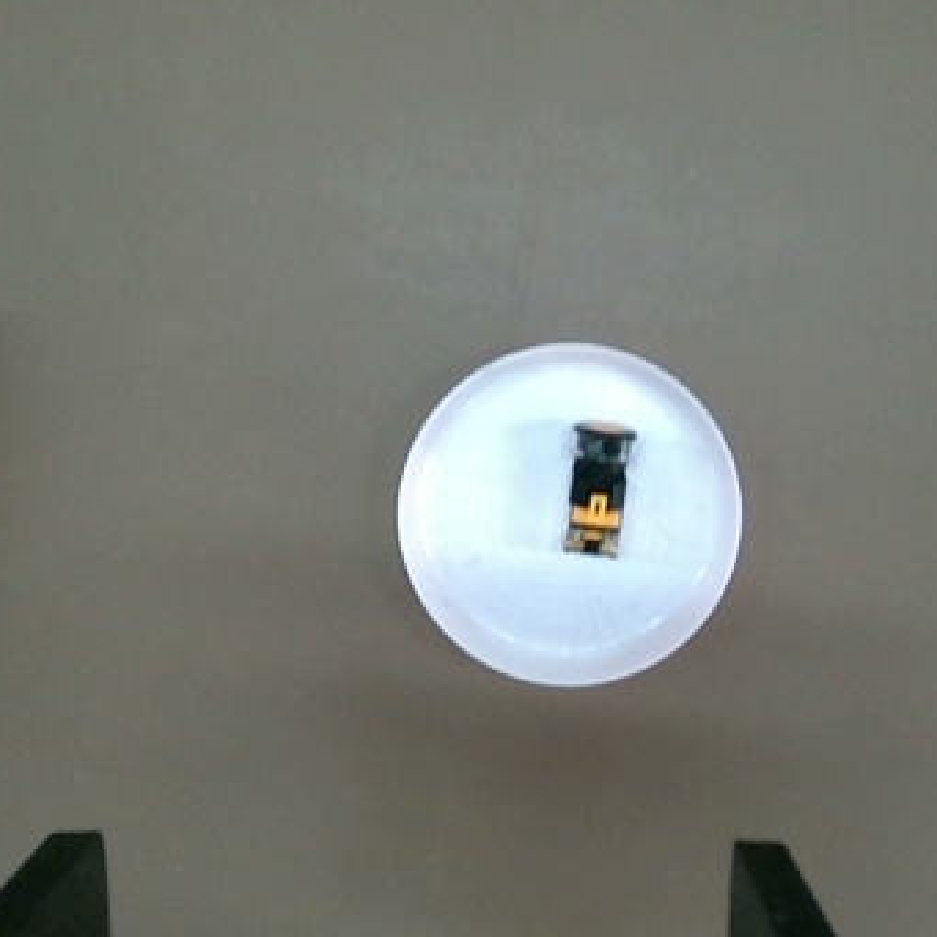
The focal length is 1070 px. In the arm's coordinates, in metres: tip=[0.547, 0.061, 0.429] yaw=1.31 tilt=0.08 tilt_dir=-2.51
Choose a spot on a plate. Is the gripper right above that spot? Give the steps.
Plate: at (487, 561)
Spot straight below the gripper: (521, 536)
Offset right in the picture ≈ -0.019 m
Offset up in the picture ≈ -0.014 m
Picture right, in the arm's axes = (cos(yaw), sin(yaw)) = (cos(1.31), sin(1.31)) = (0.258, 0.966)
Picture up, in the arm's axes = (-sin(yaw), cos(yaw)) = (-0.966, 0.258)
Move = offset right × picture right + offset up × picture up = -0.019 × (0.258, 0.966) + (-0.014) × (-0.966, 0.258) = (0.009, -0.022) m
Goal = tip + move = (0.547, 0.061) + (0.009, -0.022) = (0.556, 0.039) m
Distance to move = √(0.009² + (-0.022)²) = 0.024 m
Lined up (within 0.02 m)? 0.024 ≥ 0.02, so no
